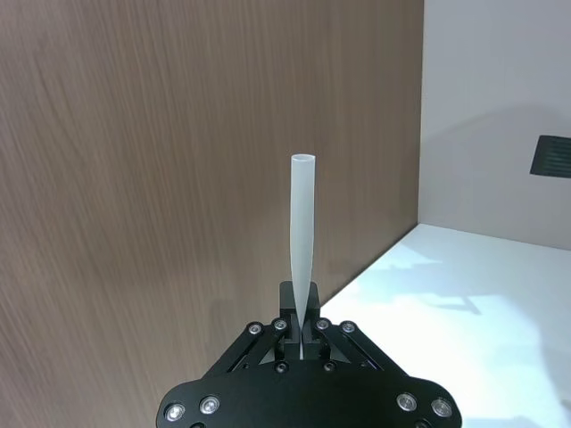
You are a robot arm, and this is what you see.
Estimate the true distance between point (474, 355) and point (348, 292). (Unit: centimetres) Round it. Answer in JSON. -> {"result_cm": 20}
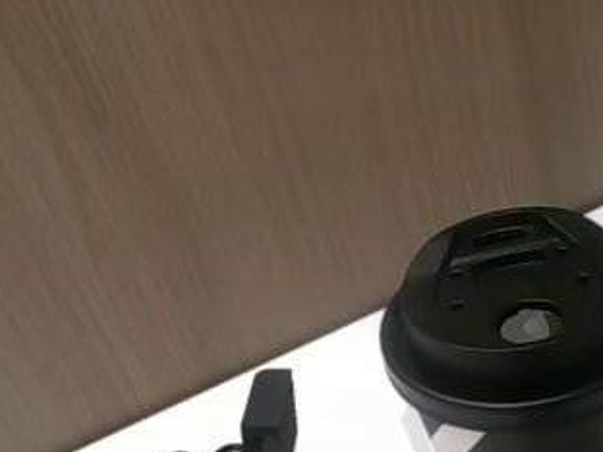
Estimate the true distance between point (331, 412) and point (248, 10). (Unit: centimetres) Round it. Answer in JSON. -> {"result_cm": 19}
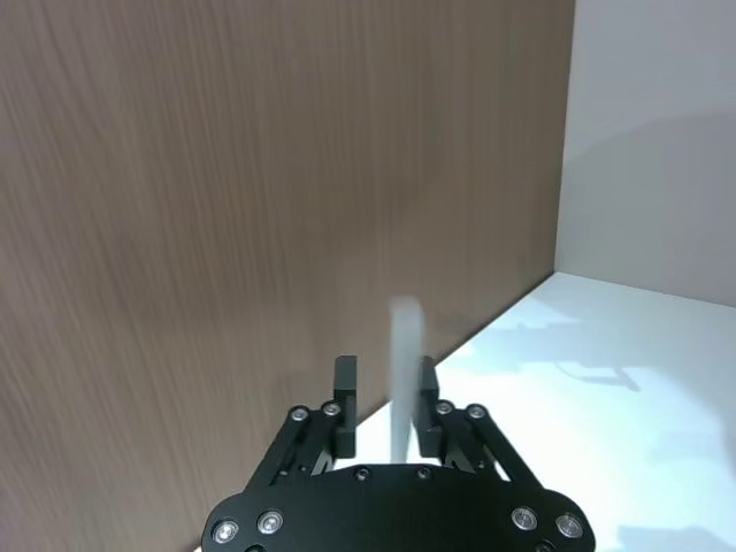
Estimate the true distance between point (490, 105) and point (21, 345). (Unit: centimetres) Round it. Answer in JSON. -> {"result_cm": 49}
